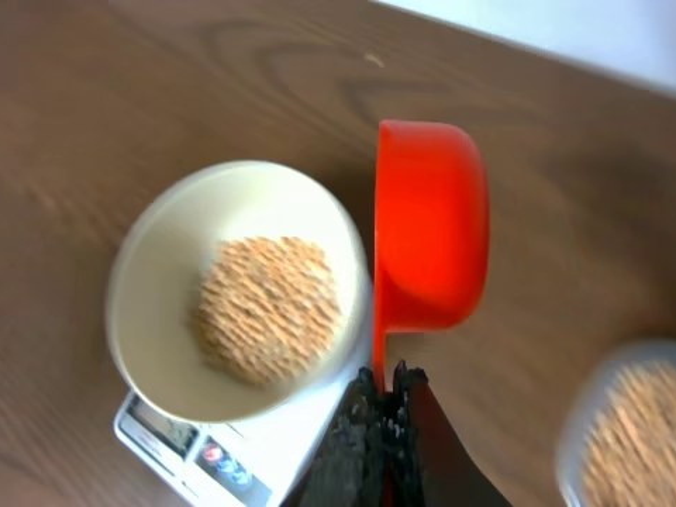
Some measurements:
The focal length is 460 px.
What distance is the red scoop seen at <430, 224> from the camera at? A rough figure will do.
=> Approx. 0.10 m
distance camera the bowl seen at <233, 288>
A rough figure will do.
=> Approx. 0.35 m
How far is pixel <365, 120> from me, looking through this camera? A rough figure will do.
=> Approx. 0.42 m
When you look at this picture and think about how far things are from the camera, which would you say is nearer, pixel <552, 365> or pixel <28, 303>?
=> Pixel <552, 365>
